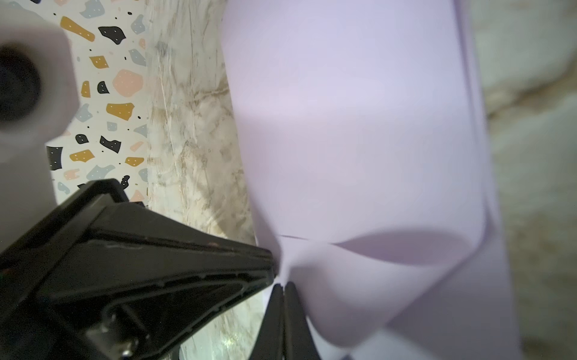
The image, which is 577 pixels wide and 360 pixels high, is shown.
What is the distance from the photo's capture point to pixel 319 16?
0.064 meters

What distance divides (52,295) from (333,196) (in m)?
0.094

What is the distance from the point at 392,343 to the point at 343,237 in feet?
0.104

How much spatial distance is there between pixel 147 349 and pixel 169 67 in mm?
288

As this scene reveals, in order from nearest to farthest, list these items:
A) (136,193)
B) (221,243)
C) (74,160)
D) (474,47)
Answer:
(474,47)
(221,243)
(74,160)
(136,193)

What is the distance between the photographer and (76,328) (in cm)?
7.0

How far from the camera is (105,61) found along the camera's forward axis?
0.448 m

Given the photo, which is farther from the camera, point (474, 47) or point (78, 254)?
point (78, 254)

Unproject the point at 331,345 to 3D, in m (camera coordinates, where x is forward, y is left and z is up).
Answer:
(0.078, -0.018, -0.061)

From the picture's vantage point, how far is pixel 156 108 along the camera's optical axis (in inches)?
14.13

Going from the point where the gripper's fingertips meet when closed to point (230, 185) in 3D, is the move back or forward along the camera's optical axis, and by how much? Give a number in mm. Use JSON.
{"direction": "forward", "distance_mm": 49}

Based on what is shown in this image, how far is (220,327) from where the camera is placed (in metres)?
0.172

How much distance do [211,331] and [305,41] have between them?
0.231 meters

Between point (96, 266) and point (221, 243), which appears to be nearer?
point (96, 266)

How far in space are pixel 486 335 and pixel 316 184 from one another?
5.5 centimetres

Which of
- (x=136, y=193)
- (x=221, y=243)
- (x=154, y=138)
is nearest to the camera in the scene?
(x=221, y=243)

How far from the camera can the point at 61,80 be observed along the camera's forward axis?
0.061m

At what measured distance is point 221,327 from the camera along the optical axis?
17.0 centimetres

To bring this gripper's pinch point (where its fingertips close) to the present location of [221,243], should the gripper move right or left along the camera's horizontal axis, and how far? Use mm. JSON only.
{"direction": "left", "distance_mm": 29}

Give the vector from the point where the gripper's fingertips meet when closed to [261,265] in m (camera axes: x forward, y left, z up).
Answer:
(0.000, 0.010, 0.012)

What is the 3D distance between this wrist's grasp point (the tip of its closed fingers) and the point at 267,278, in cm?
1.0

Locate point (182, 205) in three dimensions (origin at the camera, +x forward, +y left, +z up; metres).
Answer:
(0.252, 0.127, -0.032)

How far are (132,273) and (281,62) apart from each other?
9.3cm

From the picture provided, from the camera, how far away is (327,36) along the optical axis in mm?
62

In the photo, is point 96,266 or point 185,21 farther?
point 185,21

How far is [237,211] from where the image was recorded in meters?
0.137

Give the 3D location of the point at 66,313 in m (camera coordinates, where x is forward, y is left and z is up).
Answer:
(0.067, 0.072, -0.042)
